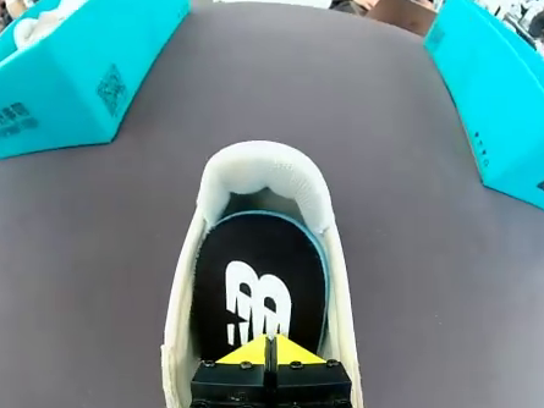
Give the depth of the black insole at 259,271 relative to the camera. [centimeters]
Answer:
Roughly 9.9 centimeters
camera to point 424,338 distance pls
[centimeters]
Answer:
Roughly 16.6 centimeters
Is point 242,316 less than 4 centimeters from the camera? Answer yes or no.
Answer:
No
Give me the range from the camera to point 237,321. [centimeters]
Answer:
Roughly 10.2 centimeters
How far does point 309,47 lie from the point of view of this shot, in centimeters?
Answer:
Roughly 29.4 centimeters
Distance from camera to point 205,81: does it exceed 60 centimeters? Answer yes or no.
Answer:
No
